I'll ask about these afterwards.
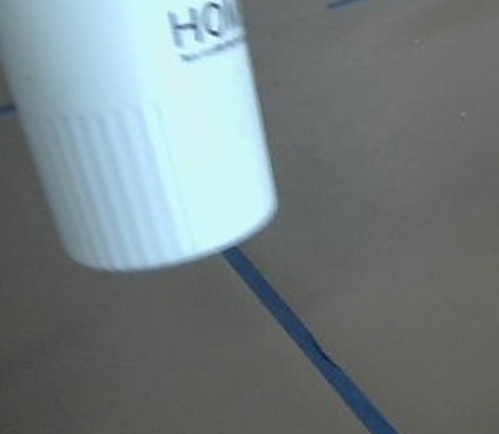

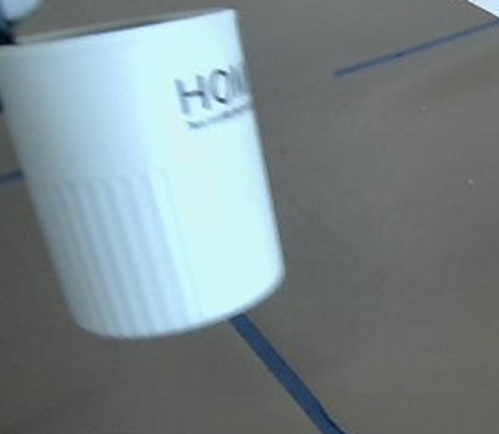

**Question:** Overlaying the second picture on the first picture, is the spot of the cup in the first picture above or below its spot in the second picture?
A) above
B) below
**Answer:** A

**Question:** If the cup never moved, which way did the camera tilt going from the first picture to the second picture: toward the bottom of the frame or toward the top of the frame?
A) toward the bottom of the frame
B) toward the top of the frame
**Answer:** B

